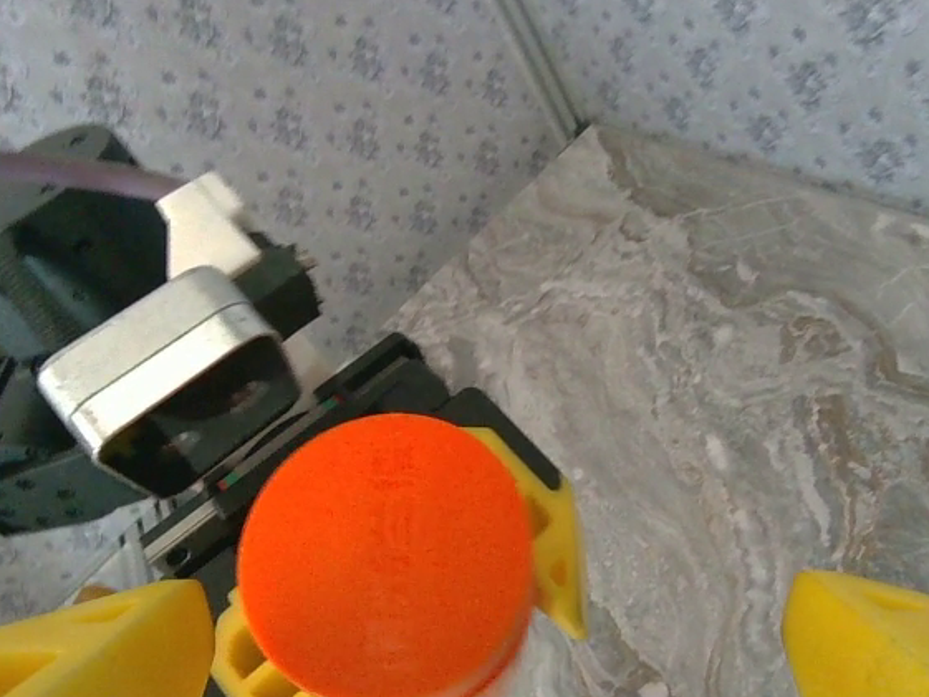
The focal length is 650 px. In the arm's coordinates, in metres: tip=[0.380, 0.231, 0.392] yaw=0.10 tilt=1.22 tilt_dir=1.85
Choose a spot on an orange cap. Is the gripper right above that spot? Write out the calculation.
Orange cap: pixel (386, 543)
Going straight down, the gripper lands at: (515, 619)
Offset right in the picture ≈ -0.017 m
Offset up in the picture ≈ 0.012 m
Picture right, in the arm's axes = (cos(yaw), sin(yaw)) = (cos(0.10), sin(0.10)) = (0.995, 0.100)
Picture up, in the arm's axes = (-sin(yaw), cos(yaw)) = (-0.100, 0.995)
Move = offset right · picture right + offset up · picture up = -0.017 · (0.995, 0.100) + 0.012 · (-0.100, 0.995) = (-0.018, 0.010) m
New position = tip + move = (0.380, 0.231) + (-0.018, 0.010) = (0.362, 0.241) m
Distance to move = √((-0.018)² + 0.010²) = 0.021 m
Lined up (within 0.02 m)? 0.021 ≥ 0.02, so no
